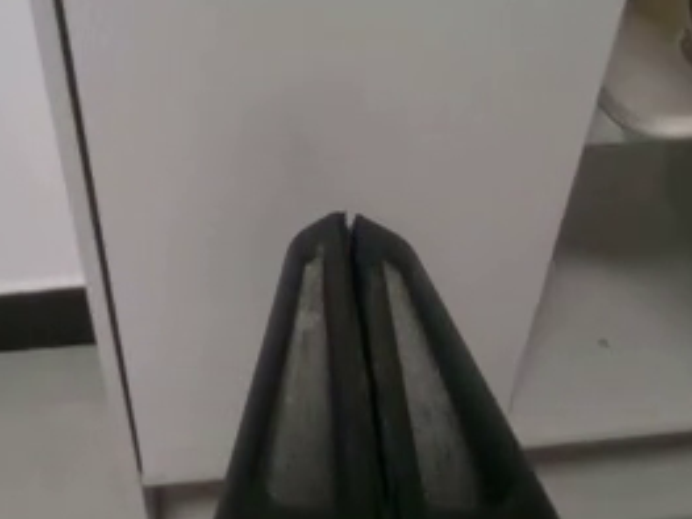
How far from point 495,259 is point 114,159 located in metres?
0.202

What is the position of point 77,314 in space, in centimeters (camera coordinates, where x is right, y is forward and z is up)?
(-24.4, 75.4, -4.9)

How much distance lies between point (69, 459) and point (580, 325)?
0.422 meters

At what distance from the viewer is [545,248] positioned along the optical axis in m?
0.451

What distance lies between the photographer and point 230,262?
40.4 centimetres

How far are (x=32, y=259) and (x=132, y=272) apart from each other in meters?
0.366

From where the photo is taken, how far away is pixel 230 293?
41.7cm

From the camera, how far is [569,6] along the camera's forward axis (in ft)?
1.174

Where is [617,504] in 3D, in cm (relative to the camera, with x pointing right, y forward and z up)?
(21.1, 68.6, -19.3)

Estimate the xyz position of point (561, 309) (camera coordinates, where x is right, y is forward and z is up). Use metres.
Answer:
(0.163, 0.670, -0.038)

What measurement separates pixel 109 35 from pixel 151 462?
0.269 m

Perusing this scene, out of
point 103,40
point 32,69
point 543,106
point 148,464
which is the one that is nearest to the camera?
point 103,40

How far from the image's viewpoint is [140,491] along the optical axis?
511mm

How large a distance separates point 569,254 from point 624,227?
0.207 ft

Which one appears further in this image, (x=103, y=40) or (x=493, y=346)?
(x=493, y=346)

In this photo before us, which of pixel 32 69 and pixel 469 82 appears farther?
pixel 32 69

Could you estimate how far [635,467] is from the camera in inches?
28.04

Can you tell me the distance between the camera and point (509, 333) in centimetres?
48.8

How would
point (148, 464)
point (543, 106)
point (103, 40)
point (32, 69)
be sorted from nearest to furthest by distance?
point (103, 40) → point (543, 106) → point (148, 464) → point (32, 69)

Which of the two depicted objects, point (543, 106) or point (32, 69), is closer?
point (543, 106)

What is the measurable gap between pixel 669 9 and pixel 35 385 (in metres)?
0.578

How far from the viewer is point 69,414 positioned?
2.362ft

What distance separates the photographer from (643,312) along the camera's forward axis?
67.8cm
